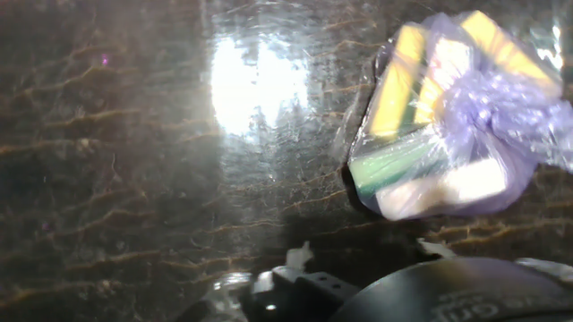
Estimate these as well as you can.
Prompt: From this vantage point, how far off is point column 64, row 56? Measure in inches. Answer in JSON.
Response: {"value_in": 16.3}

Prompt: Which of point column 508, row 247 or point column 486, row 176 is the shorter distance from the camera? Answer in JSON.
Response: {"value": "point column 486, row 176"}

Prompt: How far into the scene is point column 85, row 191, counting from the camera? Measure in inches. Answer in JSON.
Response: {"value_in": 16.7}

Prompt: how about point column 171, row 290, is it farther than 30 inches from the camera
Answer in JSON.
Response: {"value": false}

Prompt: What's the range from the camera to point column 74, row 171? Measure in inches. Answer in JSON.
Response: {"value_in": 16.6}

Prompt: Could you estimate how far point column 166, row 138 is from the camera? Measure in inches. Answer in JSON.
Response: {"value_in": 16.7}

